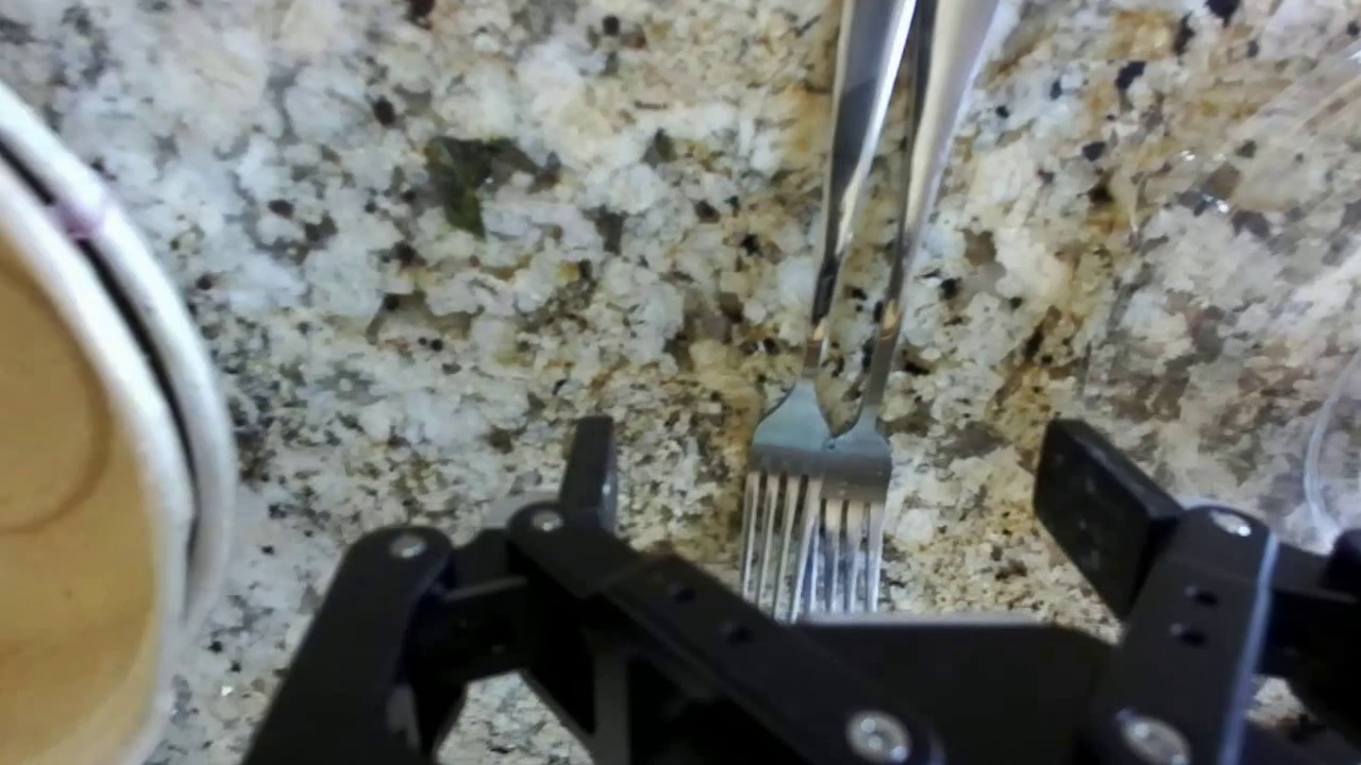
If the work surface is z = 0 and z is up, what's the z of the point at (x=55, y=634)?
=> 4.0cm
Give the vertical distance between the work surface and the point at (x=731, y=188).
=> 0.0cm
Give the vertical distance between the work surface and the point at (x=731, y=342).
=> 0.0cm
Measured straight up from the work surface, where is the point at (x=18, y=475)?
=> 2.5cm
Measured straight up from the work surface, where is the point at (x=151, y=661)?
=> 8.7cm
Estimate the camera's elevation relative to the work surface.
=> 21.3cm
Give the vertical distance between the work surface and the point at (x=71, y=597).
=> 3.4cm
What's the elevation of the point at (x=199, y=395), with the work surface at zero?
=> 6.4cm
